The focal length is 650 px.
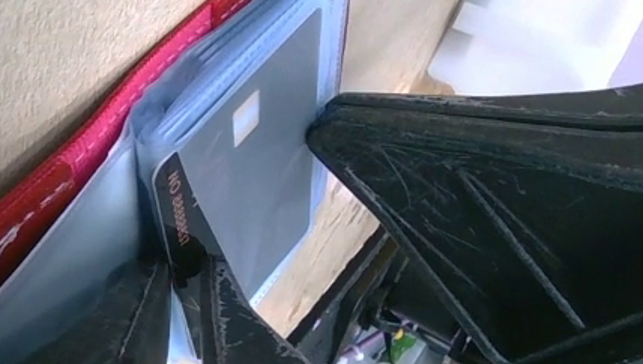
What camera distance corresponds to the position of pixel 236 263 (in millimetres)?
161

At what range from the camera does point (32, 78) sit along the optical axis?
3.36 inches

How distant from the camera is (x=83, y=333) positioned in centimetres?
9.1

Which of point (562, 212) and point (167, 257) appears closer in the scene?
point (167, 257)

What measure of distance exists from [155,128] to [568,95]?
11.2cm

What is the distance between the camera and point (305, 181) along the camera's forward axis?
0.183 meters

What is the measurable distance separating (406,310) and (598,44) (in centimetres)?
25.6

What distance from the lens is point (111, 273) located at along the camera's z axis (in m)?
0.120

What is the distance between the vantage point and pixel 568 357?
172 millimetres

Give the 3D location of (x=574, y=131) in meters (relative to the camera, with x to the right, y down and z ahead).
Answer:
(0.057, -0.012, 0.159)

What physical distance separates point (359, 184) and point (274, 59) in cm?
5.0

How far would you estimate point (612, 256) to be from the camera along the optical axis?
16.6cm

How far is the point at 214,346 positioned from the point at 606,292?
0.114 meters

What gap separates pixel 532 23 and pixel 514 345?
201 mm

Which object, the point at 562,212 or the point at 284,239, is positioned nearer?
the point at 562,212

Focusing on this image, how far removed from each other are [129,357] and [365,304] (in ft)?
1.340

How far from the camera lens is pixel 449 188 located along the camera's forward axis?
0.546ft

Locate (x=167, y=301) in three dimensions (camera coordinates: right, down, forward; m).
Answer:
(-0.031, 0.024, 0.127)

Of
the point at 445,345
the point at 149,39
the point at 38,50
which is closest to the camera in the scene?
the point at 38,50

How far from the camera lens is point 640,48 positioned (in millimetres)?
650

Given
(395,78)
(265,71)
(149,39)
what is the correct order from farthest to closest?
1. (395,78)
2. (265,71)
3. (149,39)

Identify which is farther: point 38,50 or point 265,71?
point 265,71

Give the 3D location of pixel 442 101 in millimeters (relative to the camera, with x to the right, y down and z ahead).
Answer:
(29, -20, 166)
